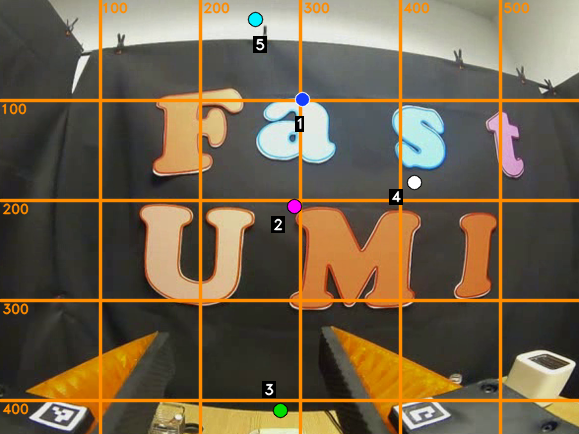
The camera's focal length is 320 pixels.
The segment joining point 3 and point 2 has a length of 665 millimetres.
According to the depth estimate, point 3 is 749 millimetres from the camera.
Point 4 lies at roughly 864 millimetres from the camera.
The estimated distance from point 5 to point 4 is 1830 millimetres.
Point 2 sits 835 millimetres from the camera.
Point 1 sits 916 millimetres from the camera.
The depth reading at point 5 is 1806 millimetres.
